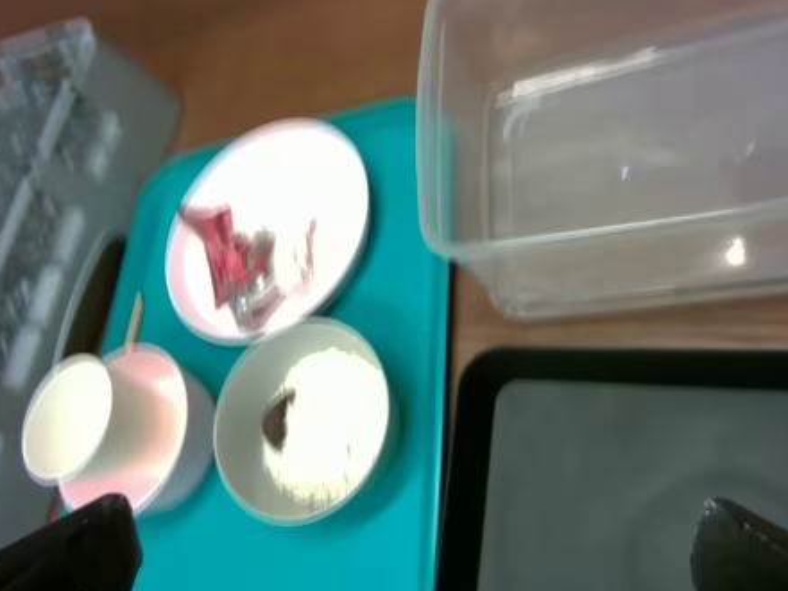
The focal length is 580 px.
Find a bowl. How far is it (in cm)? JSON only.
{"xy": [251, 387], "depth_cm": 38.0}
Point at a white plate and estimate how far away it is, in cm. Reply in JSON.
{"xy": [283, 174], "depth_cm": 47.8}
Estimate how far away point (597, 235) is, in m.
0.255
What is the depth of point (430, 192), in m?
0.297
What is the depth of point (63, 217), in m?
0.480
